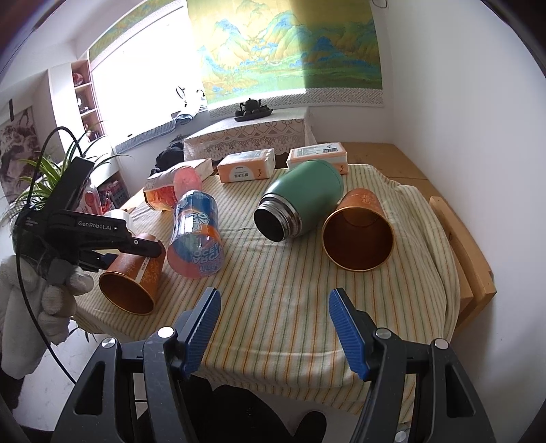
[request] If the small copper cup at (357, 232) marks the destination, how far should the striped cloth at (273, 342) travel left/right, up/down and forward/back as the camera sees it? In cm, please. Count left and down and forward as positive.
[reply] (-11, -10, 8)
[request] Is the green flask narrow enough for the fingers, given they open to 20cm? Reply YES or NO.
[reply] YES
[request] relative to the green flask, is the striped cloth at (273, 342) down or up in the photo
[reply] down
